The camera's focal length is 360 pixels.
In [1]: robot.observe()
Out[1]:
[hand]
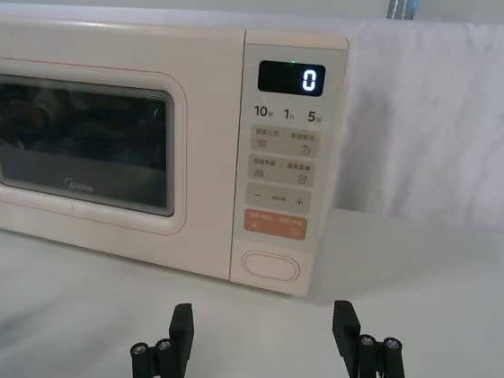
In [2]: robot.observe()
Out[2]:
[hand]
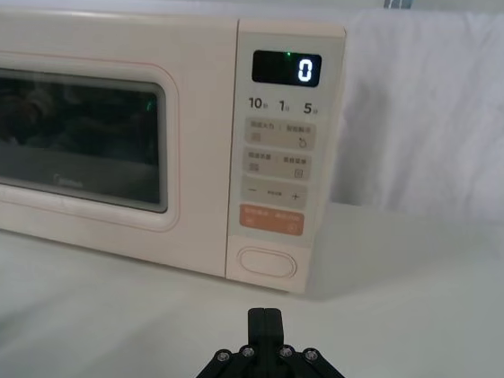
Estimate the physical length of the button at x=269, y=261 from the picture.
5.7 centimeters
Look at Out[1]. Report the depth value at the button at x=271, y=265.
34.7 centimeters
